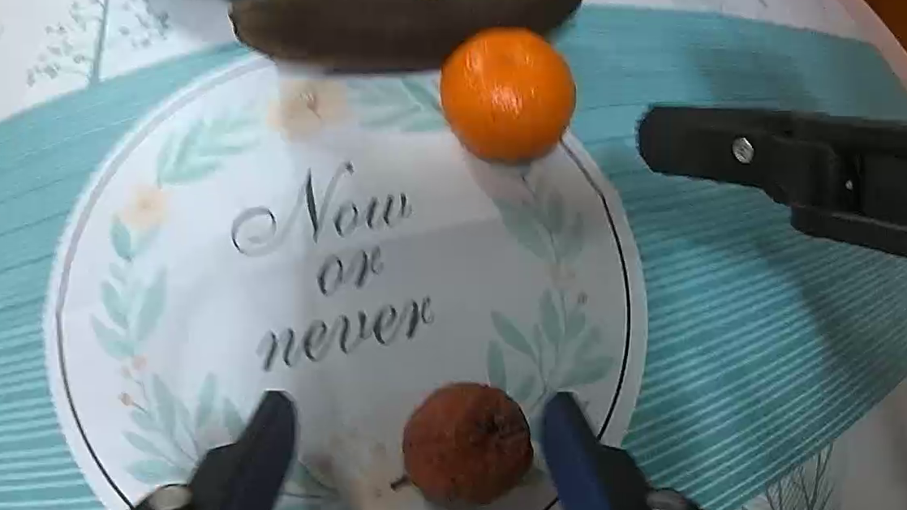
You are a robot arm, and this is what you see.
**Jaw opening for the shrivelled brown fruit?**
3.1 cm

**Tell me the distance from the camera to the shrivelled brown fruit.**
10.7 cm

